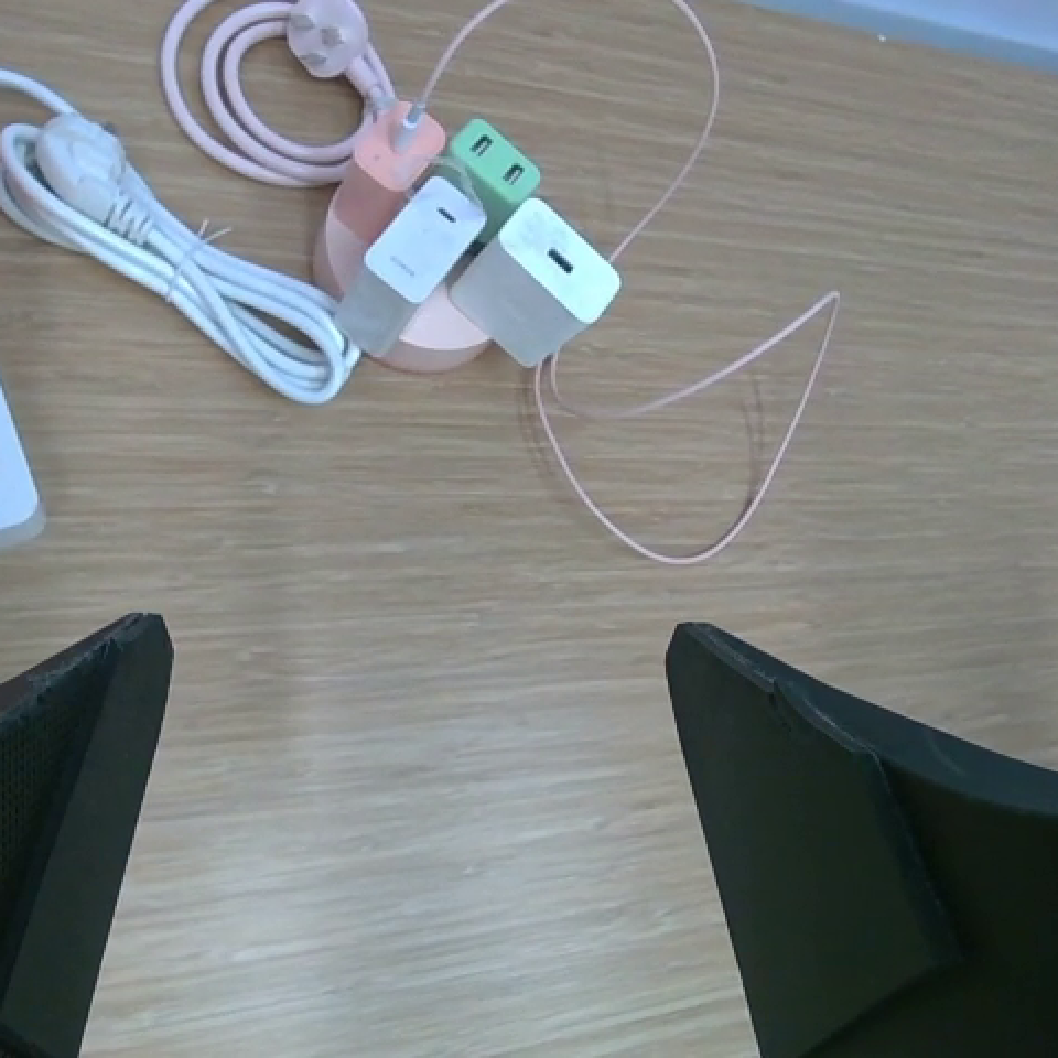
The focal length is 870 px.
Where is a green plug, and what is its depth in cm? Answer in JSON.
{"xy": [505, 177], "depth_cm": 37.0}
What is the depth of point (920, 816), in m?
0.074
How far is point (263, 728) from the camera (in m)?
0.362
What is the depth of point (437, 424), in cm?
41.6
